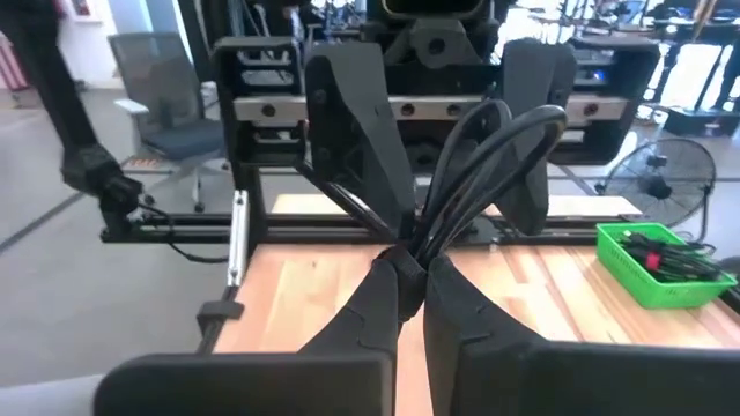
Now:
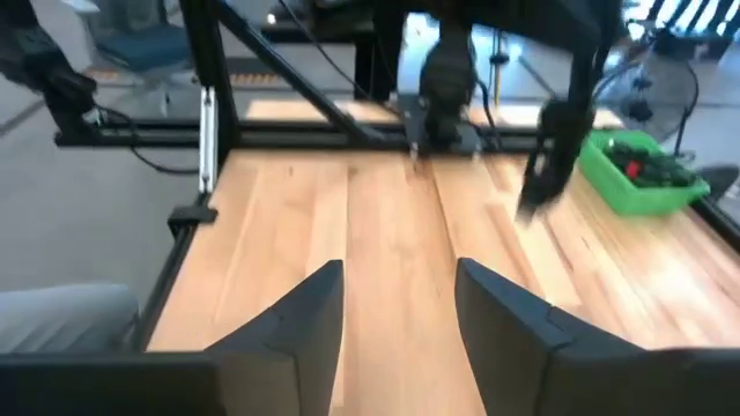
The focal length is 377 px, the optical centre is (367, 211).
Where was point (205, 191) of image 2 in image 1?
[233, 285]
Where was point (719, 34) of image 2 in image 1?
[728, 110]
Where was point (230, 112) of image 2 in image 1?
[260, 209]
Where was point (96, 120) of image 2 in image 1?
[139, 218]
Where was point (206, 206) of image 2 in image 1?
[233, 301]
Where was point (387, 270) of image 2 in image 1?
[409, 370]
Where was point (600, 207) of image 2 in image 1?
[624, 300]
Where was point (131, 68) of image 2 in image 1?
[169, 158]
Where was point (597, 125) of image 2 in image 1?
[611, 215]
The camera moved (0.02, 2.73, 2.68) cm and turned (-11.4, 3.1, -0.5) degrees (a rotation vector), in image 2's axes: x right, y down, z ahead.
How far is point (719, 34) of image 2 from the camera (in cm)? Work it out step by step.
Same point in image 1: (728, 110)
Lens distortion: small
With the camera's turn undone = (728, 110) rotated by (11.4, -3.1, 0.5) degrees = (717, 35)
Disparity in x = 717 - 719 = -2 px, too small to triangulate
Depth ~ 349.1 cm
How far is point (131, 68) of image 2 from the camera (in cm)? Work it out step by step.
Same point in image 1: (169, 158)
Lens distortion: small
With the camera's turn undone = (169, 158) rotated by (11.4, -3.1, 0.5) degrees = (132, 73)
Disparity in y = 73 - 68 = 5 px, too small to triangulate
Depth ~ 215.0 cm
